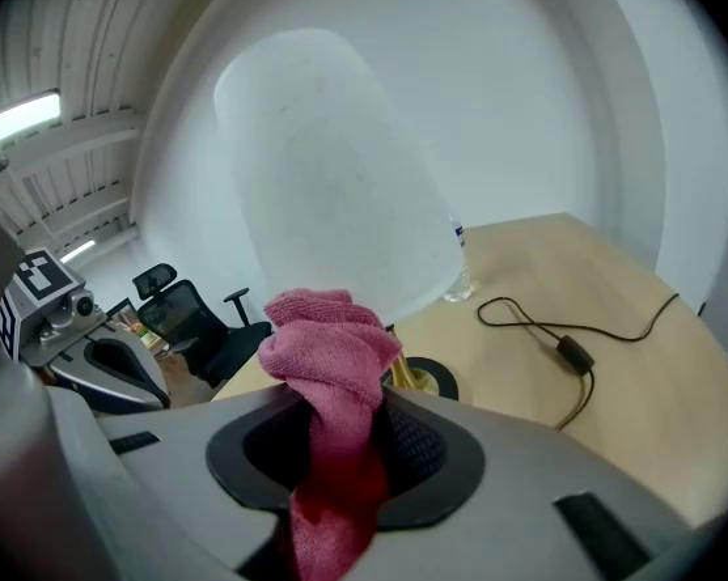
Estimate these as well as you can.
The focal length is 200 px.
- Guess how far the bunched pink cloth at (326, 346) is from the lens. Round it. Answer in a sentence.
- By my estimate, the bunched pink cloth at (326, 346) is 8 centimeters from the camera.
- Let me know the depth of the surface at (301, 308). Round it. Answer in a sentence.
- The surface at (301, 308) has a depth from the camera of 10 centimeters.
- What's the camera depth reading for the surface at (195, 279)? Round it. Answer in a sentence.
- The distance from the camera to the surface at (195, 279) is 204 centimeters.
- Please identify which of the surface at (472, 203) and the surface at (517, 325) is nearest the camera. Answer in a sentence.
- Comparing how far the surface at (472, 203) and the surface at (517, 325) are from the camera, the nearer is the surface at (517, 325).
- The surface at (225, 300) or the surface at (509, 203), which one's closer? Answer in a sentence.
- Comparing the surface at (509, 203) with the surface at (225, 300), the nearer to the camera is the surface at (509, 203).
